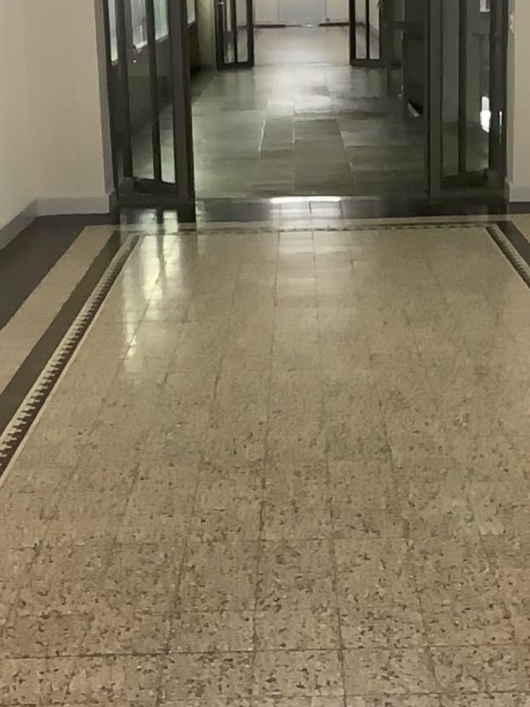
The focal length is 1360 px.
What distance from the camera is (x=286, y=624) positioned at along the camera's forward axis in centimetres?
326

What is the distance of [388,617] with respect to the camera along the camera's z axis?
10.8ft

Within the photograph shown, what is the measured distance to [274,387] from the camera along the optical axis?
5.02 m

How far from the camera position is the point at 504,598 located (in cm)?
335

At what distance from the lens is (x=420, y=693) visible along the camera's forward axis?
2.94 m

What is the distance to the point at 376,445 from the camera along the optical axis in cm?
442

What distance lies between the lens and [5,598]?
11.3ft
